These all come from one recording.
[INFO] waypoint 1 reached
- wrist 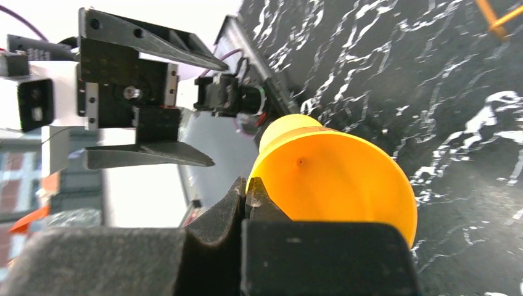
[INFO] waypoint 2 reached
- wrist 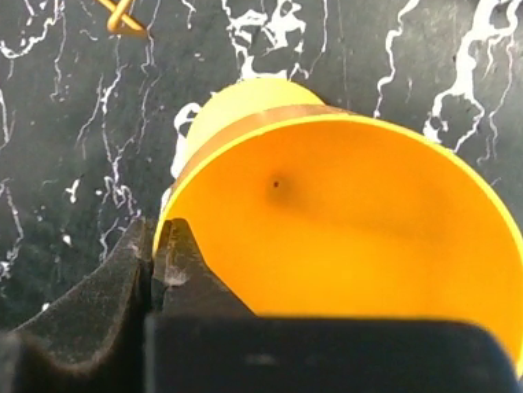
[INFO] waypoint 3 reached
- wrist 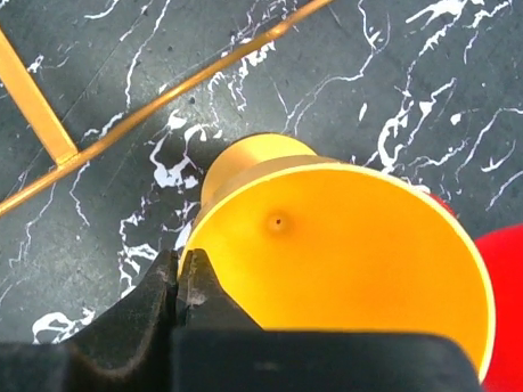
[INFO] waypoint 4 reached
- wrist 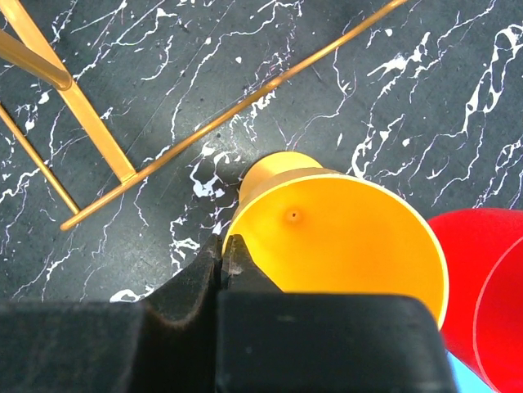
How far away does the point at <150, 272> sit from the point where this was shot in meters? 0.277 metres
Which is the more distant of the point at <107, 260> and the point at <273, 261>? The point at <107, 260>
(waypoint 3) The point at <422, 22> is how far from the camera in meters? 0.296 metres
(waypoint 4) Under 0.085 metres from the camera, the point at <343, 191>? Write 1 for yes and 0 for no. 0
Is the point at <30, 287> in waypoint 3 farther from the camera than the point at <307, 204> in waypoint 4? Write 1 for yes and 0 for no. 1
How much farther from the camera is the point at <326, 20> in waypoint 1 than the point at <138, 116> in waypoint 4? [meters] 0.178 metres
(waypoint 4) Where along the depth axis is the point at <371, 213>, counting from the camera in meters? 0.169 metres
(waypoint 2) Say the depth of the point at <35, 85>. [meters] 0.382 metres
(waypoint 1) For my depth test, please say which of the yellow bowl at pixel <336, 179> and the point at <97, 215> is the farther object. The point at <97, 215>
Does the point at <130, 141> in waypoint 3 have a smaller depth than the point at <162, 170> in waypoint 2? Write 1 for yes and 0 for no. 1
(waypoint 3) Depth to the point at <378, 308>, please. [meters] 0.180 metres
